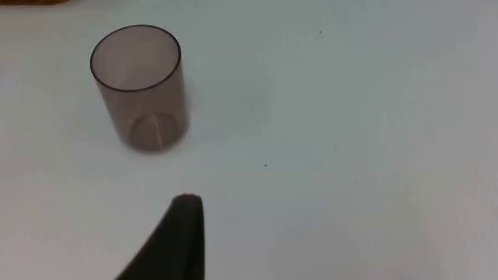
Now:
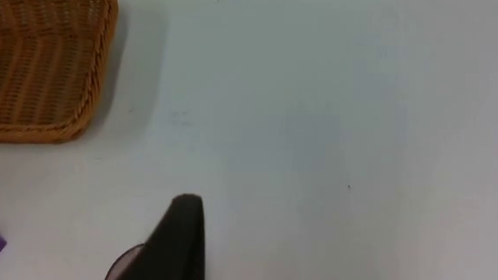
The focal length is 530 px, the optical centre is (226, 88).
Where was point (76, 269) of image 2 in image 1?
[65, 93]
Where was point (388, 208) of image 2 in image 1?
[356, 45]
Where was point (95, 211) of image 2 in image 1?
[84, 52]
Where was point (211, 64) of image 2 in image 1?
out of view
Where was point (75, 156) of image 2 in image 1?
[65, 13]
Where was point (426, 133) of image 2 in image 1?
out of view
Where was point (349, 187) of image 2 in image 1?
[320, 31]
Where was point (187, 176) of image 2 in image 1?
[171, 26]
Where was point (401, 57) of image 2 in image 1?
out of view
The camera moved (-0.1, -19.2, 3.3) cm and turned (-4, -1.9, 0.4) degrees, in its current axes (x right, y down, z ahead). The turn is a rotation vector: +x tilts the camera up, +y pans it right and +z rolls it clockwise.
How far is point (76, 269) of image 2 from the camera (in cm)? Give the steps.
Same point in image 1: (65, 93)
Lens distortion: small
Corrected for the turn = (65, 93) rotated by (4, 1.9, -0.4) degrees = (84, 57)
Shift in y = 57 - 269 = -212 px
Pixels from centre = 57 - 88 = -31 px
Depth = (focal length × move down - pixels from centre × move ahead) / shift = (530 × (-19.2) - (-31) × 3.3) / (-212) = (-10176 - (-102.3)) / (-212) = -10073.7 / (-212) = 47.5 cm
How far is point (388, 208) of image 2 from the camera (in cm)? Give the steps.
Same point in image 1: (356, 45)
Lens distortion: small
Corrected for the turn = (356, 45) rotated by (4, 1.9, -0.4) degrees = (376, 6)
Shift in y = 6 - 208 = -202 px
Pixels from centre = 6 - 88 = -82 px
Depth = (focal length × move down - pixels from centre × move ahead) / shift = (530 × (-19.2) - (-82) × 3.3) / (-202) = (-10176 - (-270.6)) / (-202) = -9905.4 / (-202) = 49.0 cm
